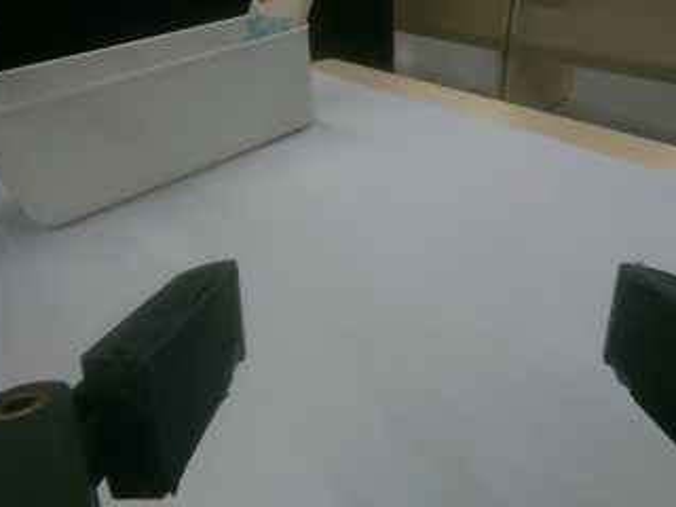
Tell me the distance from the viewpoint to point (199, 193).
39.0 cm
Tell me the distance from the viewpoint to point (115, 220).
37.1 cm
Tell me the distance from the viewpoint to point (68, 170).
35.4 cm
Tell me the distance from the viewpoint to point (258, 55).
39.9 cm
